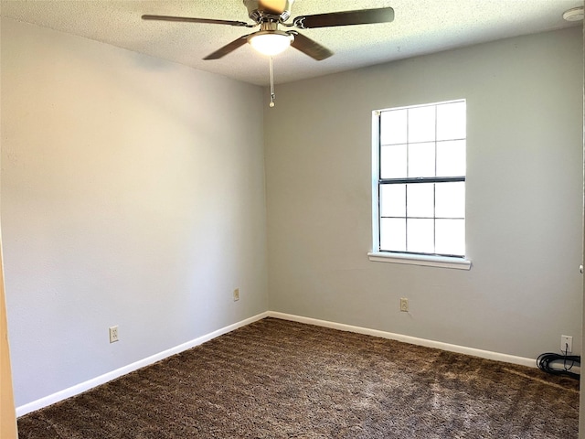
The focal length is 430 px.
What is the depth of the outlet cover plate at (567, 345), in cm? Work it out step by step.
Edges: (566, 335), (566, 354)
Real size ≈ 13.3 cm
Size in the image = 354 - 335 = 19 px
Depth = focal length * real size / size in the image = 430 * 13.3 / 19 = 301.0 cm
